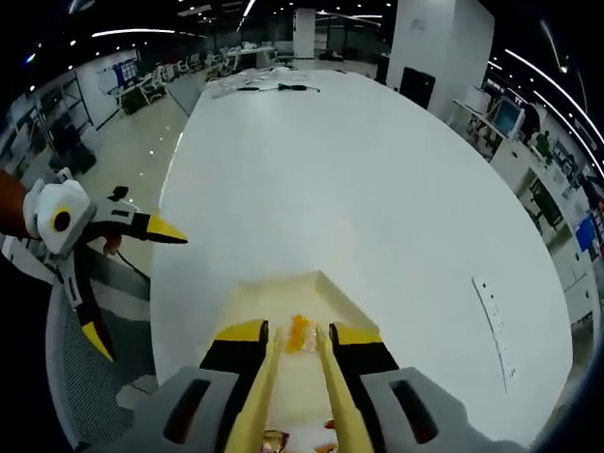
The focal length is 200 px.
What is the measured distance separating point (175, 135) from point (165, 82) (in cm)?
358.1

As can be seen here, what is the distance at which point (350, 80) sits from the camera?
41.58 inches

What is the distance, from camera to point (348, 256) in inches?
12.61

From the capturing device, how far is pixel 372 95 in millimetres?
872

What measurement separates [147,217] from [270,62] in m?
5.520

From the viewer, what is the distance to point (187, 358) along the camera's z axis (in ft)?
0.692

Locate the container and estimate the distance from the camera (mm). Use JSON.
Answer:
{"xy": [256, 295], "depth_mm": 266}

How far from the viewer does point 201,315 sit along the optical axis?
254 mm

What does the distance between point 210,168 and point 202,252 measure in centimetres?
23.3

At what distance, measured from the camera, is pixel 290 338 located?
0.235m

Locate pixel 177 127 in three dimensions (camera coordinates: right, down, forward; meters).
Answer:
(-1.818, -1.478, 2.349)

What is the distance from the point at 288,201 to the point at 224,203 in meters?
0.128

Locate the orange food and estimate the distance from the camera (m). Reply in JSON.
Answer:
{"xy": [302, 332], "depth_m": 0.230}

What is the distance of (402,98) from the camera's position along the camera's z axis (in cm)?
93.3

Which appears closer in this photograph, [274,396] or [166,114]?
[274,396]

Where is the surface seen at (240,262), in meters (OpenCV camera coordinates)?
(-0.096, 0.057, 0.308)

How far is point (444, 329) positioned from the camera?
0.788 ft

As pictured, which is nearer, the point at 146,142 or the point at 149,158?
the point at 149,158

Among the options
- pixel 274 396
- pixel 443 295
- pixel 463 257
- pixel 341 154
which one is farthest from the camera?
pixel 341 154
